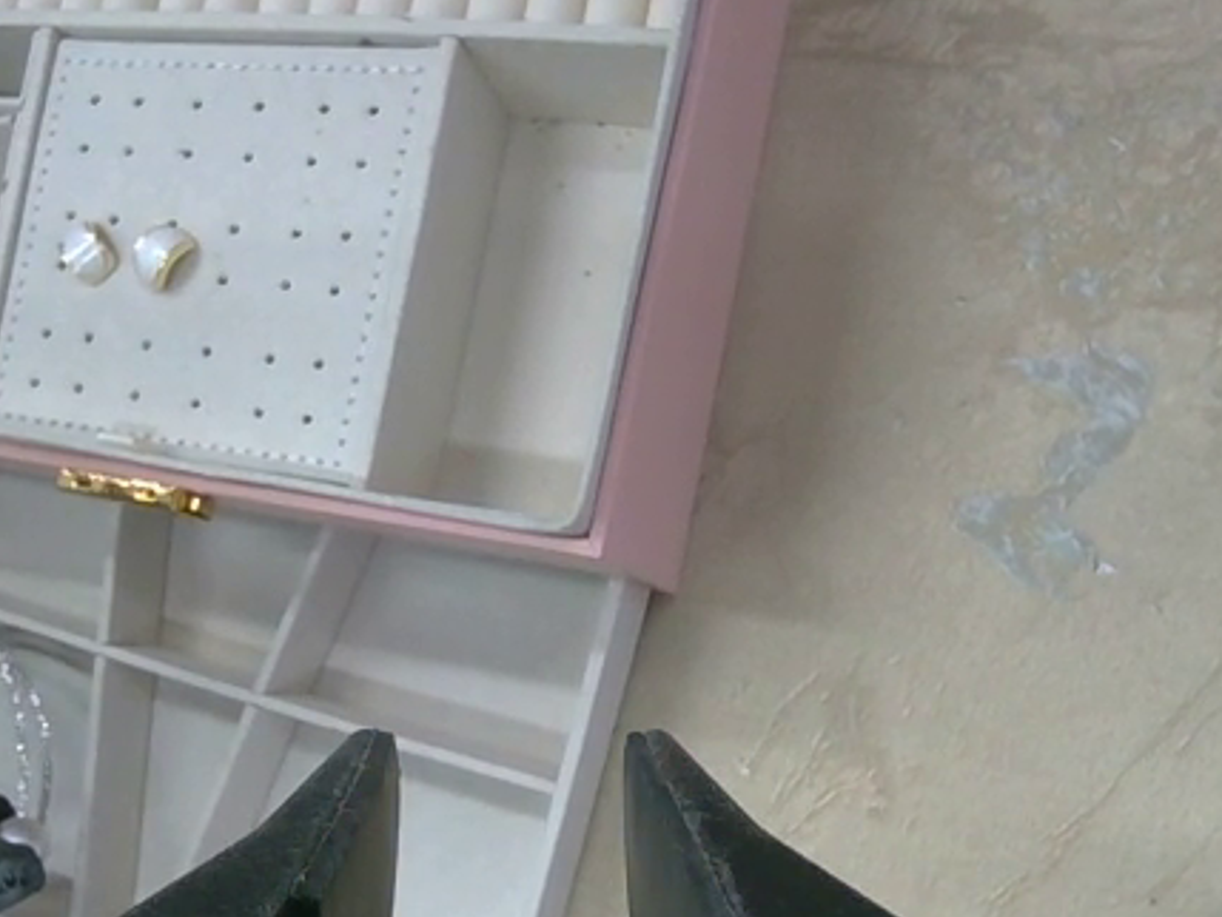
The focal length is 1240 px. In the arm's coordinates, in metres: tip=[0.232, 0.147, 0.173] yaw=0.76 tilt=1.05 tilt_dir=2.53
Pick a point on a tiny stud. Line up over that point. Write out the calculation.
Tiny stud: pixel (166, 240)
Where the gripper would land: (733, 765)
Offset right in the picture ≈ -0.108 m
Offset up in the picture ≈ 0.115 m
Picture right, in the arm's axes = (cos(yaw), sin(yaw)) = (cos(0.76), sin(0.76)) = (0.725, 0.689)
Picture up, in the arm's axes = (-sin(yaw), cos(yaw)) = (-0.689, 0.725)
Move = offset right × picture right + offset up × picture up = -0.108 × (0.725, 0.689) + 0.115 × (-0.689, 0.725) = (-0.158, 0.009) m
Target = tip + move = (0.232, 0.147) + (-0.158, 0.009) = (0.074, 0.156) m
Distance to move = √((-0.158)² + 0.009²) = 0.158 m
Lined up already (within 0.02 m)? 0.158 ≥ 0.02, so no
